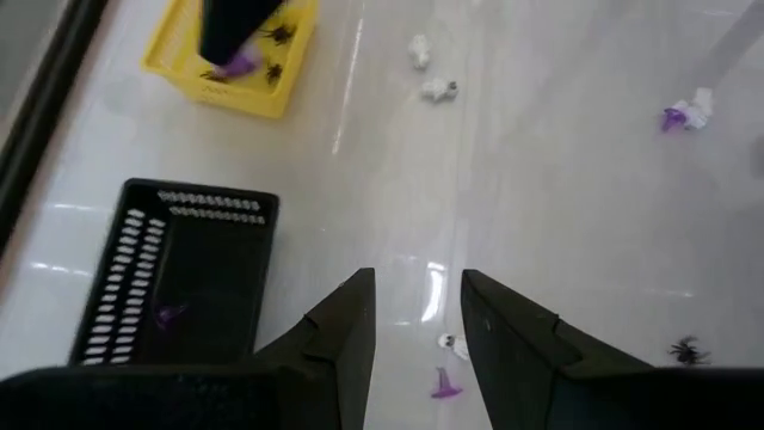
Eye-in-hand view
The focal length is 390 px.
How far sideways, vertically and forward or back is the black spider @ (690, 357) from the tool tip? right: 24.8 cm; down: 16.6 cm; forward: 16.9 cm
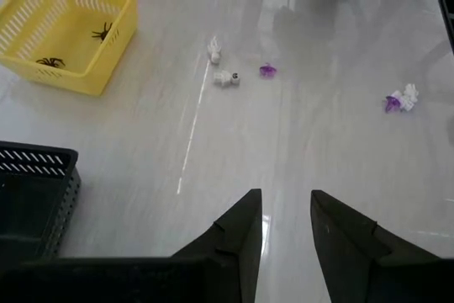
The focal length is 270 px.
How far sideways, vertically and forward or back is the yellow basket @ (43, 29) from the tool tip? left: 28.0 cm; up: 8.7 cm; forward: 26.5 cm
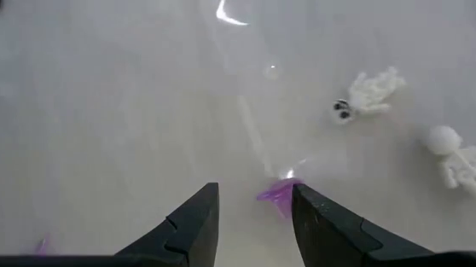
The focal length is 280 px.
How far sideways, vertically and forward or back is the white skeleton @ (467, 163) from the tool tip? right: 8.4 cm; up: 1.2 cm; forward: 0.9 cm
